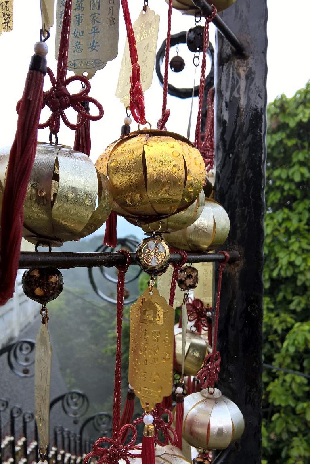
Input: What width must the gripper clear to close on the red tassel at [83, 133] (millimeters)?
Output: 10 mm
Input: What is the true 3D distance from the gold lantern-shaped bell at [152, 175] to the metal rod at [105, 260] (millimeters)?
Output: 58 mm
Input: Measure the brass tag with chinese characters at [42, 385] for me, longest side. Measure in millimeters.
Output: 69 mm
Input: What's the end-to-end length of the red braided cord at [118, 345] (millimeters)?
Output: 119 mm
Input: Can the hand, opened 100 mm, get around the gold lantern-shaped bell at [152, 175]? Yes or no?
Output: Yes
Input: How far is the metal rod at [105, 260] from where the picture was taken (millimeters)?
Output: 351 mm
